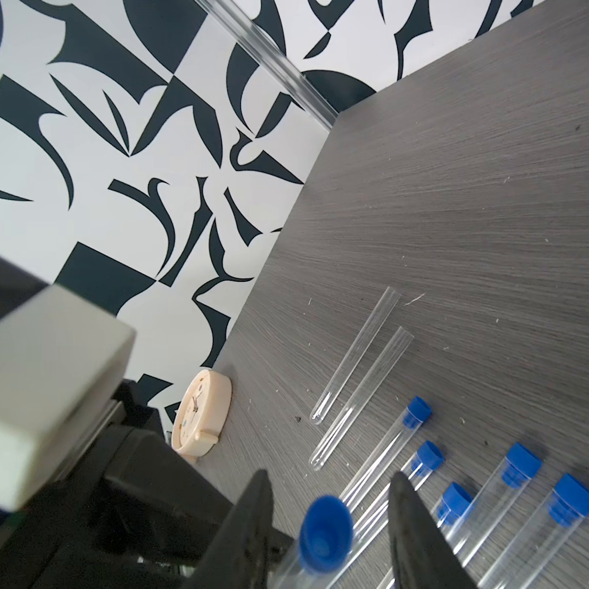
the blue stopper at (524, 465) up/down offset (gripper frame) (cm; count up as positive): -7.0
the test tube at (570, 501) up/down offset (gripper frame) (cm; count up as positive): -6.8
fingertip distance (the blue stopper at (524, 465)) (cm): 13.8
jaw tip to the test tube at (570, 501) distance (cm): 13.7
